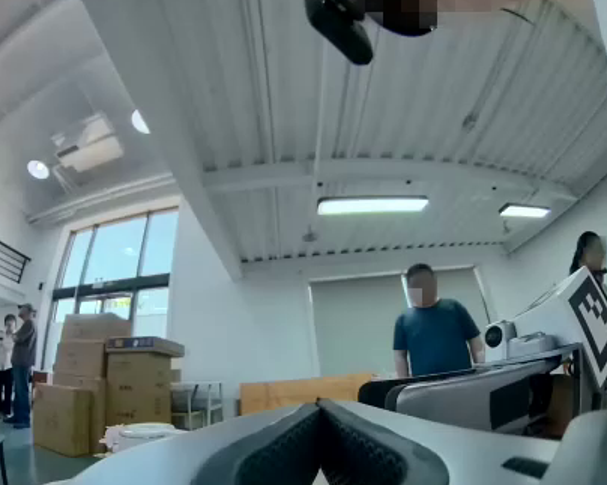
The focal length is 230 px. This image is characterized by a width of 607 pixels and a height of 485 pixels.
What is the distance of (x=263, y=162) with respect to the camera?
2196 mm

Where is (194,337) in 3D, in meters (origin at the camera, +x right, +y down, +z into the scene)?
(-1.688, 1.463, 3.068)

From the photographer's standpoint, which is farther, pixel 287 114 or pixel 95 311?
pixel 95 311

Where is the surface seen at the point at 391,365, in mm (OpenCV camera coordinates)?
(1533, 1958, 3397)

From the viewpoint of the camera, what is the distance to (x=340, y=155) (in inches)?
89.01

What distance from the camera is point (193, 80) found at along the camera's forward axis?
1392 millimetres

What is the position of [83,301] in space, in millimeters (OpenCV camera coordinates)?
(-4560, 1038, 3279)

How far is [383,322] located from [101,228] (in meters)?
6.526

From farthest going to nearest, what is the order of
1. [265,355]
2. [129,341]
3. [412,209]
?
[265,355], [412,209], [129,341]

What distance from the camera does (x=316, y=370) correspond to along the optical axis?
3130mm

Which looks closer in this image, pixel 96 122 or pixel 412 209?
pixel 412 209

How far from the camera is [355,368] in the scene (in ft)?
10.852

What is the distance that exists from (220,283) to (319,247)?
1.759m

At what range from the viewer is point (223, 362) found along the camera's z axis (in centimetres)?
296.0

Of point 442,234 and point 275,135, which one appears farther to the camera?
point 442,234

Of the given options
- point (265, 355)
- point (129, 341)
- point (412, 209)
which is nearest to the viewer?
point (129, 341)

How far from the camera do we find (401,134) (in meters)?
2.119

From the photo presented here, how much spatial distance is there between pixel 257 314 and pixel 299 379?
1.216 metres

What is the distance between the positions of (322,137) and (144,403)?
2988 millimetres

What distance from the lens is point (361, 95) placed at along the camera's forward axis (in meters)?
1.744

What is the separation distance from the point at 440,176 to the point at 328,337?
2.717m

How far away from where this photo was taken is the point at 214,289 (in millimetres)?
3525

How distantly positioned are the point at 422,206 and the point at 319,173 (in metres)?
1.238
